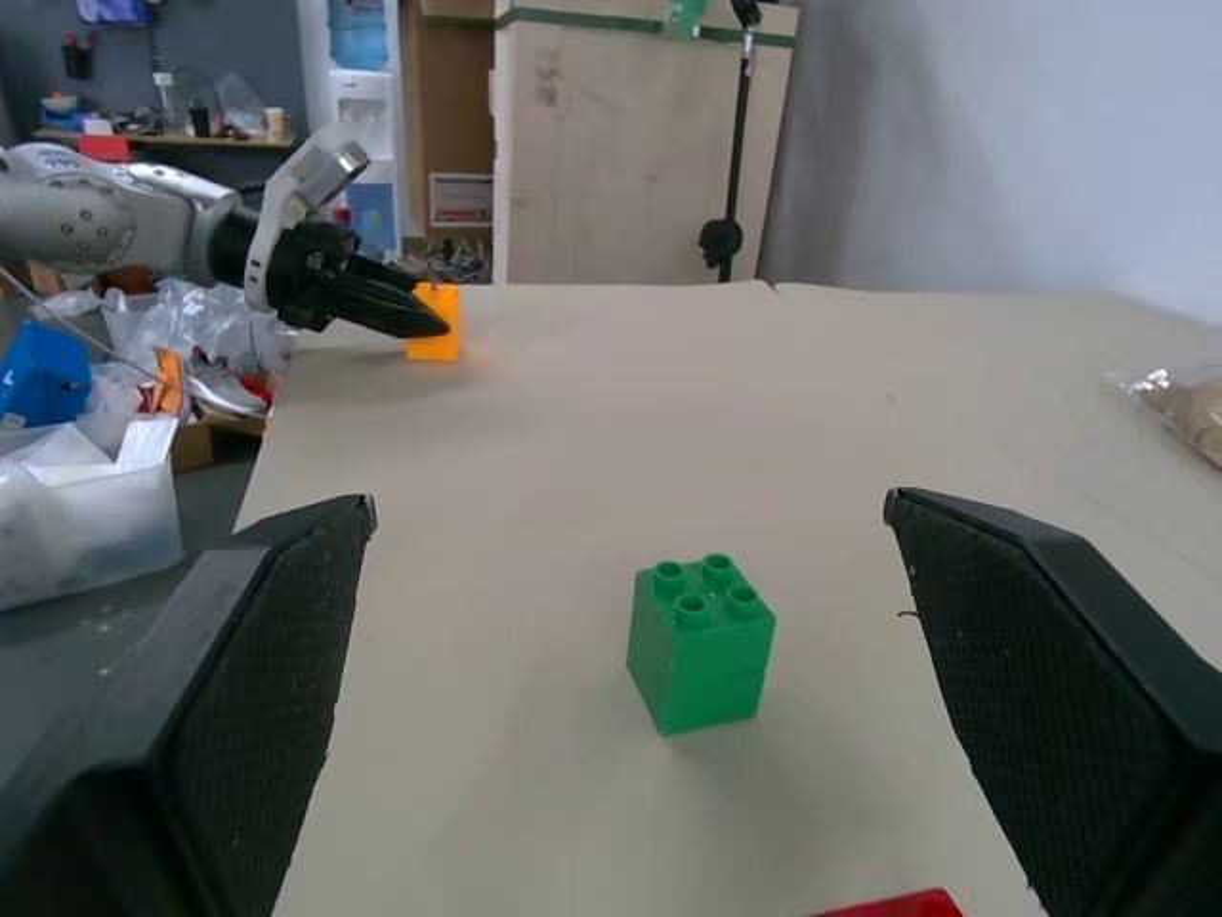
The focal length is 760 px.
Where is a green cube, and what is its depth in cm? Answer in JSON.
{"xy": [701, 644], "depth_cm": 20.7}
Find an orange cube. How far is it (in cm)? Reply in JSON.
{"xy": [445, 302], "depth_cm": 47.1}
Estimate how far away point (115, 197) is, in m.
0.408
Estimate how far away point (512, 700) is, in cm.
23.4
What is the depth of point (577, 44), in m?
1.038
